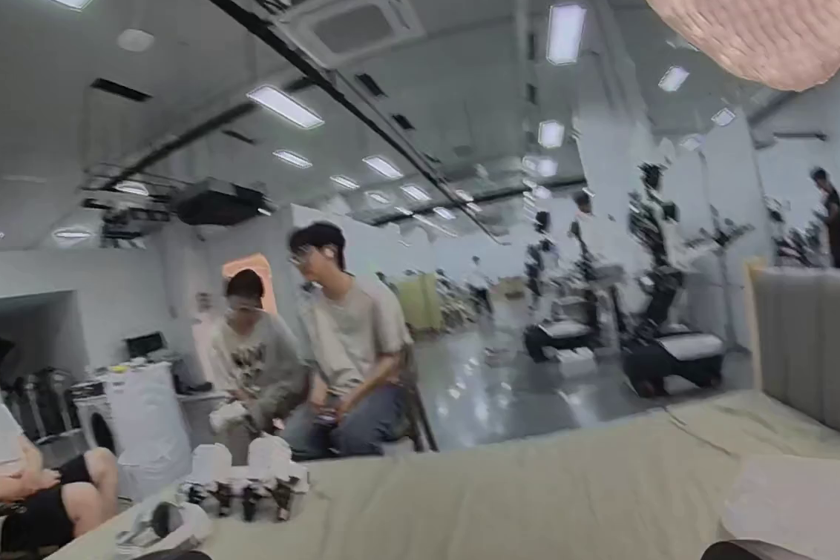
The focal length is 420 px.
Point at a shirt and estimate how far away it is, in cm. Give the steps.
Pixel: (351, 331)
Endpoints: (310, 349), (403, 316)
Size in pixels = sqrt((403 - 310)^2 + (349 - 316)^2) = 99 px
Physical size: about 41.7 cm
Distance = focal length * physical size / size in pixels = 420 * 41.7 / 99 = 176.9 cm
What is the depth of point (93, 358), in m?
5.05
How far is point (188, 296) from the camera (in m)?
6.70
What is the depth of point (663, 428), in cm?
100.9
